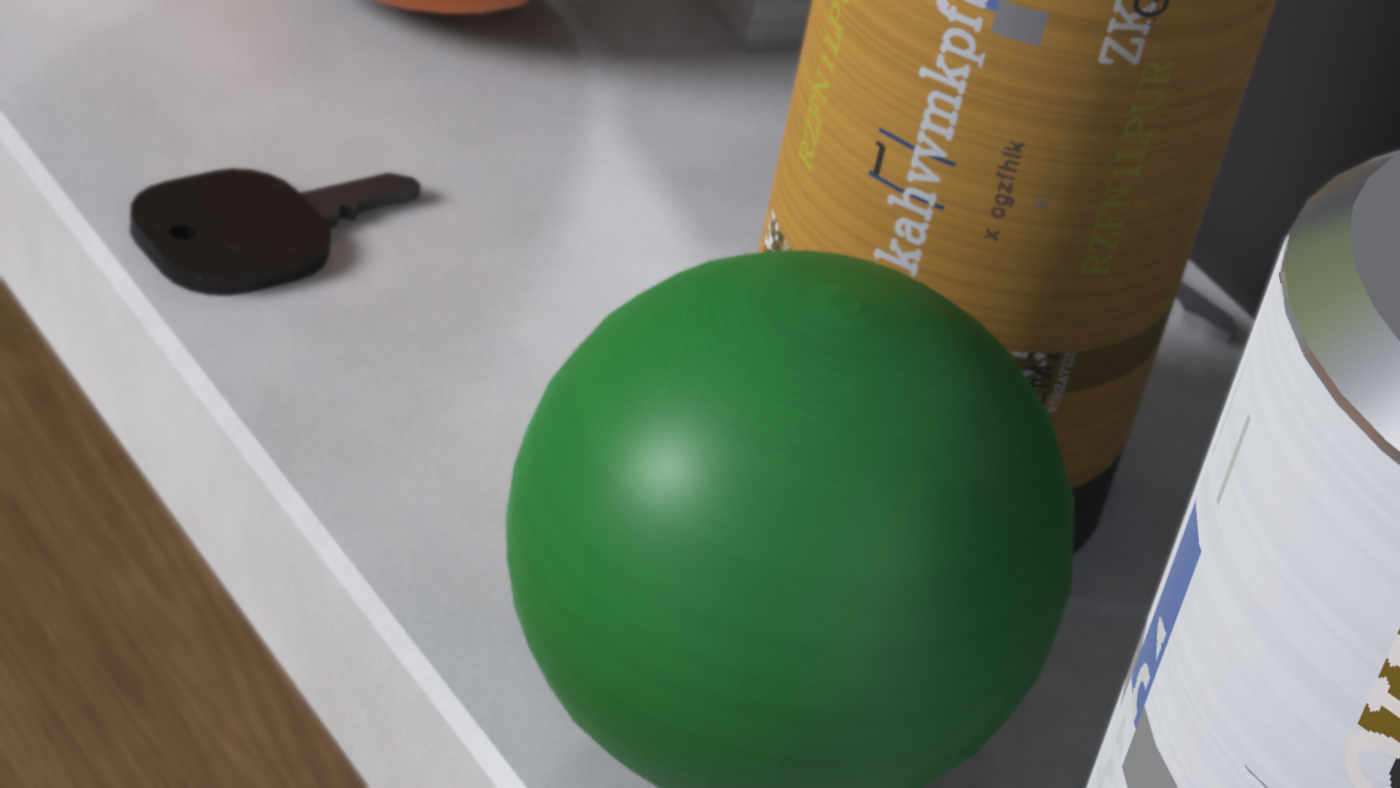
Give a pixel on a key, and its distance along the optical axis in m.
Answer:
(249, 226), 0.388 m

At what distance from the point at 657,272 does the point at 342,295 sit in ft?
0.166

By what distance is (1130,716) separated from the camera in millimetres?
229

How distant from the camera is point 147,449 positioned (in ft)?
1.255

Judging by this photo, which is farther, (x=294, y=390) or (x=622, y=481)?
(x=294, y=390)

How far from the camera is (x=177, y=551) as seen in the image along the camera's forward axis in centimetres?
168.6

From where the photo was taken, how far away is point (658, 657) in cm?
27.5

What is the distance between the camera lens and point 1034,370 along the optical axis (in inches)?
13.06

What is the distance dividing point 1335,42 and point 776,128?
9.9cm

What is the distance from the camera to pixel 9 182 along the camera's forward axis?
40.6cm

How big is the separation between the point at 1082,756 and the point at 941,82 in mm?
89

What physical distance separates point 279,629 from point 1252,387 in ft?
0.606

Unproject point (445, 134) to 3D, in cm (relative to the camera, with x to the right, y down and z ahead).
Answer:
(-4.2, -4.3, 42.5)

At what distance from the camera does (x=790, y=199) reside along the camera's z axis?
13.35 inches

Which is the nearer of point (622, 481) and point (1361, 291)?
point (1361, 291)

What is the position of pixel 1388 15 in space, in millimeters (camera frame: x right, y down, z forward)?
(103, -57, 383)

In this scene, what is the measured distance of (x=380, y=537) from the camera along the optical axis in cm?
34.1

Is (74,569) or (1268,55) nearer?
(1268,55)
